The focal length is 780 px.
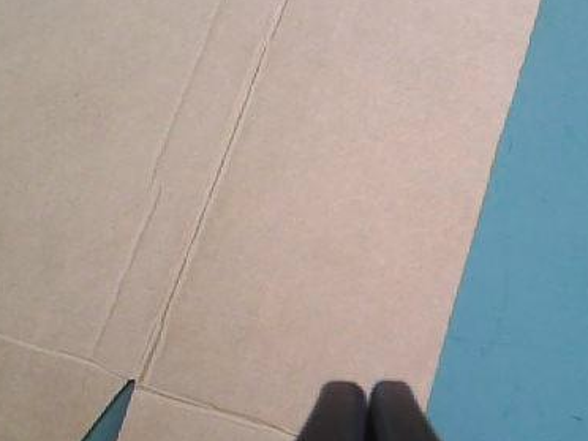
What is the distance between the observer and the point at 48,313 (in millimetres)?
269

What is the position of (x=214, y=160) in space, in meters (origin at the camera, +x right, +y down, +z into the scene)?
(-0.029, -0.022, 0.288)

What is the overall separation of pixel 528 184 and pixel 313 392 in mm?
117

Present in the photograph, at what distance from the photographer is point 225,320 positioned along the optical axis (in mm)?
275

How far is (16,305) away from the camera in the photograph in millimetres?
269

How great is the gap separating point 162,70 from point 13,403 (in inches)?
4.97

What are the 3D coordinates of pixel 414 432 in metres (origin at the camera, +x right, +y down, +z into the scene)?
(0.015, 0.027, 0.099)

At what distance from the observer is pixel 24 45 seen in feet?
0.95

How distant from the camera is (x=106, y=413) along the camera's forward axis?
264 mm

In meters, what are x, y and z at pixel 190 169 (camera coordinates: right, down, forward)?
(-0.037, -0.018, 0.286)

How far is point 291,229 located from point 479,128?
86mm

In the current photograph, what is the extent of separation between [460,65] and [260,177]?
0.09m

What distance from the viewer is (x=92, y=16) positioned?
0.29 meters

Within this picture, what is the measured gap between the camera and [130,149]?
0.936ft

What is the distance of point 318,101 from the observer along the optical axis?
29.8 centimetres

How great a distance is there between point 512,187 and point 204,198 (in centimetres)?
11.9

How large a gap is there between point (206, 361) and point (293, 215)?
60 millimetres

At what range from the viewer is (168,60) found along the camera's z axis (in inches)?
11.60
